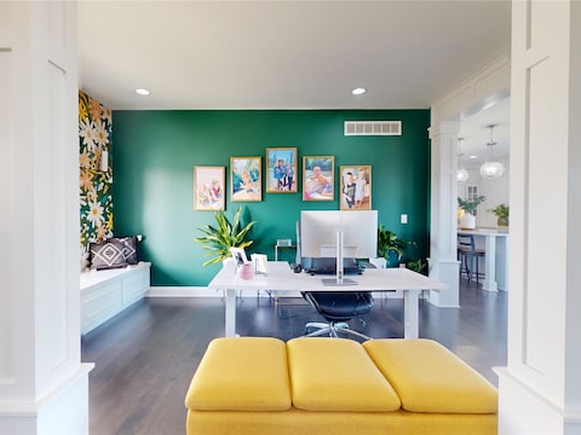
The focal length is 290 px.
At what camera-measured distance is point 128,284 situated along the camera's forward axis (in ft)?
12.3

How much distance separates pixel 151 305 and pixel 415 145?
4.47 m

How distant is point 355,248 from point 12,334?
2137 millimetres

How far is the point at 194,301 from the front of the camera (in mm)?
4186

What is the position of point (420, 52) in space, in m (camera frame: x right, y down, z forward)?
(1.23, -1.58, 2.93)

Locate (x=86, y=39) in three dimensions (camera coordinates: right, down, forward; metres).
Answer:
(-1.79, -1.57, 2.44)

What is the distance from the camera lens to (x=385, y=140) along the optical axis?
4549 millimetres

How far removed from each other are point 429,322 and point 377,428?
9.22 feet

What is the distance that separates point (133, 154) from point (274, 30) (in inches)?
116

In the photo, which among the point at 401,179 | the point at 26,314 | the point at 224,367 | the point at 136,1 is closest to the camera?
the point at 26,314

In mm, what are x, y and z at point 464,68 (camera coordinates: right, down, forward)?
(1824, -1587, 3285)

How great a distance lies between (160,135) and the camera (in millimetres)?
4285

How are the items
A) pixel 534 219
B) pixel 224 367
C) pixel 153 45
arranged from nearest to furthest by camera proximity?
pixel 534 219 < pixel 224 367 < pixel 153 45

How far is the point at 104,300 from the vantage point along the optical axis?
10.6 ft

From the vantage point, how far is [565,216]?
0.80m

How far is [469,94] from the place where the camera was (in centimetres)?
361

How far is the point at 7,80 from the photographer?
2.41ft

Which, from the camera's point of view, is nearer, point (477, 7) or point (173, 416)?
point (173, 416)

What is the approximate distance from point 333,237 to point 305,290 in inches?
20.0

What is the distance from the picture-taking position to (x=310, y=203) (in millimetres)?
4488

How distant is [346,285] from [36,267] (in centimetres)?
192

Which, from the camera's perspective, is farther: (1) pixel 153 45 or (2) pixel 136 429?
(1) pixel 153 45

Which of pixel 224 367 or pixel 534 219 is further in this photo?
pixel 224 367
